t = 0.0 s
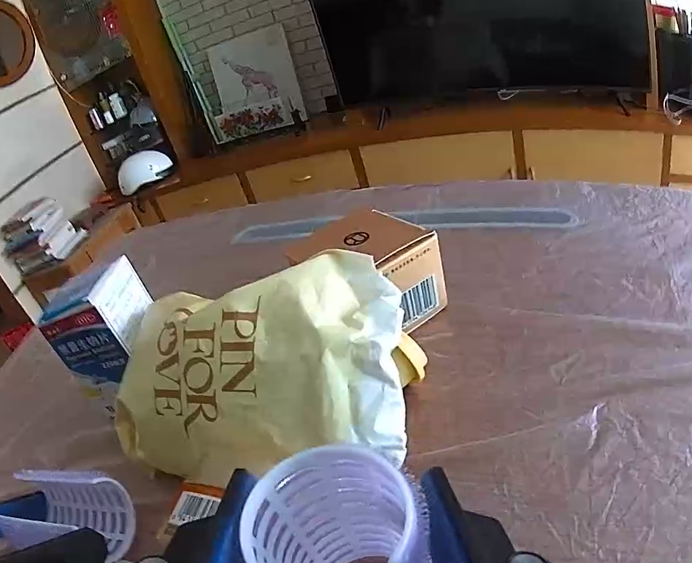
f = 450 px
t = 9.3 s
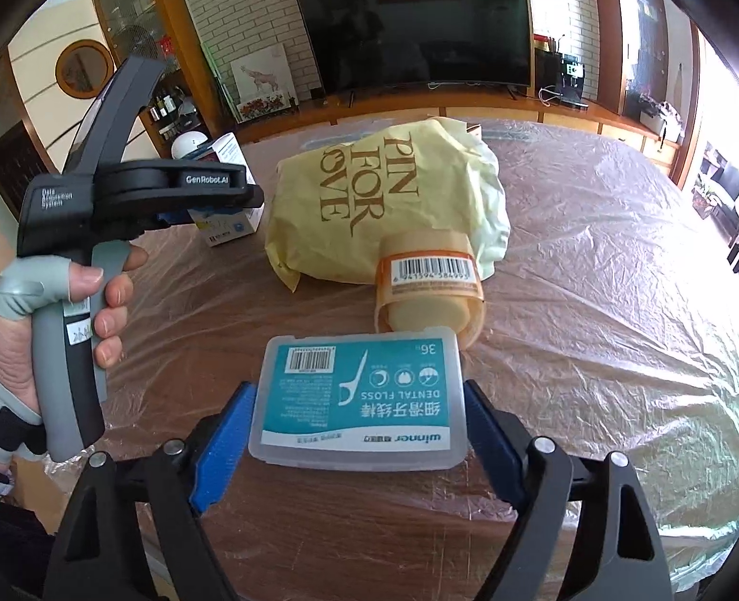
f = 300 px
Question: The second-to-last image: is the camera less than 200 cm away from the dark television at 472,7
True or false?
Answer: True

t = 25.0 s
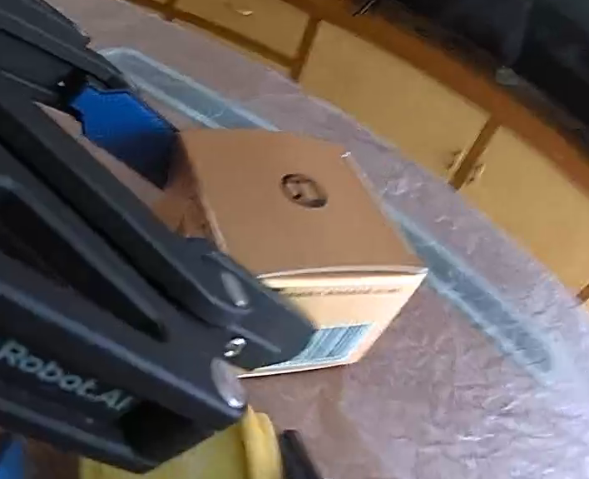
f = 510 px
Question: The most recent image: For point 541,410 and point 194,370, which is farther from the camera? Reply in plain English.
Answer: Point 541,410 sits farther back.

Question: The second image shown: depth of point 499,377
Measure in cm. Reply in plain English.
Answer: It's roughly 12.0 cm from the lens.

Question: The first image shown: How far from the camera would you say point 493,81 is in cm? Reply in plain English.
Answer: Roughly 150.3 cm from the viewpoint.

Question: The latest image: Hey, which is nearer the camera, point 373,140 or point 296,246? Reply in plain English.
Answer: Point 296,246 is the nearer one.

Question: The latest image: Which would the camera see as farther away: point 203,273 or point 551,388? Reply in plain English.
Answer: Point 551,388 is the farther one.

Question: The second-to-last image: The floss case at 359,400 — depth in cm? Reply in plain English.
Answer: The floss case at 359,400 sits about 10.0 cm away.

